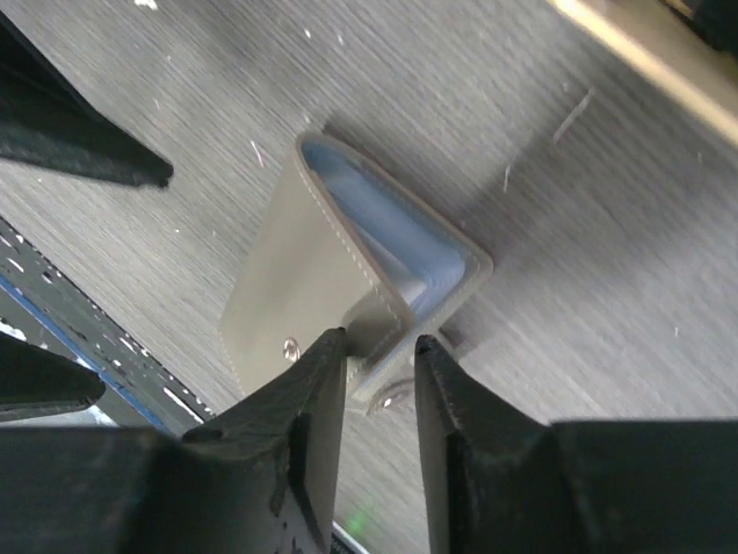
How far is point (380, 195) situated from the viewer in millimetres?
168

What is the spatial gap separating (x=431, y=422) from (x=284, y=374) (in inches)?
1.31

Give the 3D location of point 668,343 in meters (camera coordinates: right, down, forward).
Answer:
(0.096, 0.021, 0.155)

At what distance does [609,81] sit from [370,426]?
18.3 centimetres

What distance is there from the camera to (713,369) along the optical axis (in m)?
0.15

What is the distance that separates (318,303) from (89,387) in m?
0.09

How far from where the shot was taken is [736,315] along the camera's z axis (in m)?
0.14

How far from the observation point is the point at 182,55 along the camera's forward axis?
0.608 feet

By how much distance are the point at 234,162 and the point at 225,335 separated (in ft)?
0.24

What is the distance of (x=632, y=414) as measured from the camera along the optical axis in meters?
0.17

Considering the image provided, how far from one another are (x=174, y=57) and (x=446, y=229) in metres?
0.12

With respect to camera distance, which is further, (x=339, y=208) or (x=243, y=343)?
(x=243, y=343)

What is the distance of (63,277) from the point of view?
309 millimetres

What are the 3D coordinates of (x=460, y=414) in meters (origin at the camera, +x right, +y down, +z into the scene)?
(0.016, 0.023, 0.085)

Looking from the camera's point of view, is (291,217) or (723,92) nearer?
(723,92)

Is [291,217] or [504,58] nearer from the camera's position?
[504,58]

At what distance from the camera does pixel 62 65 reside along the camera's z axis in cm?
21.7

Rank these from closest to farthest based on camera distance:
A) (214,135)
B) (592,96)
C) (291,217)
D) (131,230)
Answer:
(592,96) → (291,217) → (214,135) → (131,230)

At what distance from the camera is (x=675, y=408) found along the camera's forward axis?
0.542 feet

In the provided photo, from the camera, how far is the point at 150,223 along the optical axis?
244 mm

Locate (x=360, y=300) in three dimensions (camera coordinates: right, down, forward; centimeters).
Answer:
(-0.2, 0.6, 13.9)

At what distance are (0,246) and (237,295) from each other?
0.22 m

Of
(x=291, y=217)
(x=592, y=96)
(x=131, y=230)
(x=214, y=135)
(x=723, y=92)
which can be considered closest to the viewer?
(x=723, y=92)
